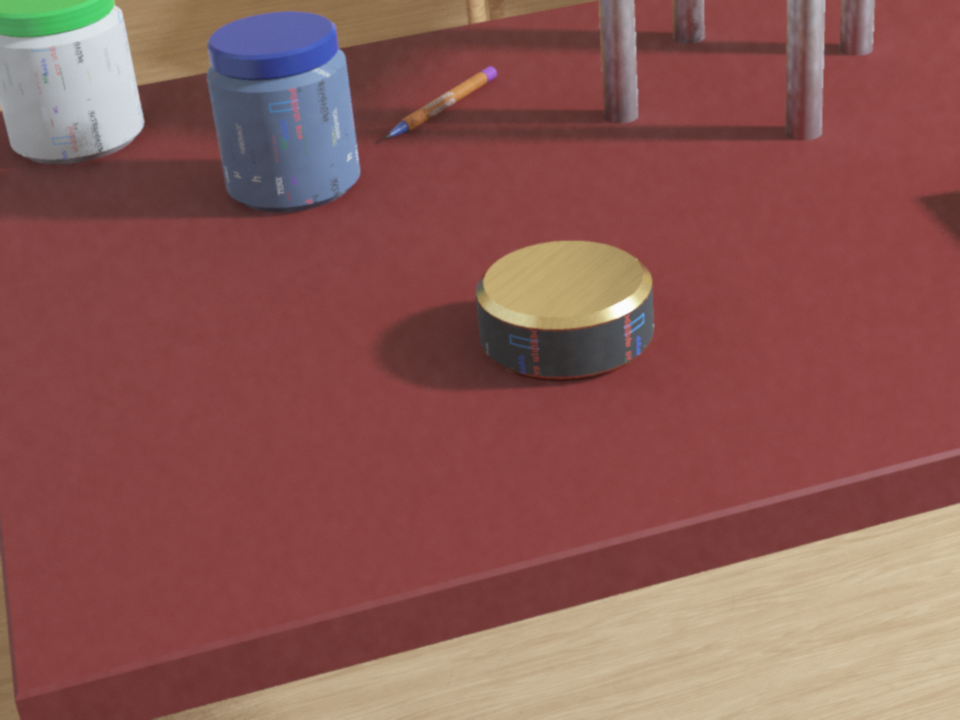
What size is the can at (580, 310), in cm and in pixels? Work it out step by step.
True size ≈ 8.2 cm
Endpoints: (478, 314), (652, 308)
Apparent size = sqrt((652 - 478)^2 + (314 - 308)^2) = 174 px
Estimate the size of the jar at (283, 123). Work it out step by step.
True size ≈ 11.7 cm
Endpoints: (268, 13), (295, 210)
Apparent size = sqrt((295 - 268)^2 + (210 - 13)^2) = 199 px
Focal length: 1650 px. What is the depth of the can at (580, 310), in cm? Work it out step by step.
Distance from the camera = focal length * true size / apparent size = 1650 * 8.2 / 174 = 77.8 cm
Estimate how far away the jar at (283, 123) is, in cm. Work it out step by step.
Distance from the camera = focal length * true size / apparent size = 1650 * 11.7 / 199 = 97.0 cm
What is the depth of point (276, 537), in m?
0.693
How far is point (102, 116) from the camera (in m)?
1.041
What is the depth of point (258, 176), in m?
0.949
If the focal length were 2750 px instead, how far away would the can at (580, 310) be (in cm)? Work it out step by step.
Distance from the camera = focal length * true size / apparent size = 2750 * 8.2 / 174 = 129.6 cm
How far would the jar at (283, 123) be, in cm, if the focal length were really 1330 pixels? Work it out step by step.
Distance from the camera = focal length * true size / apparent size = 1330 * 11.7 / 199 = 78.2 cm
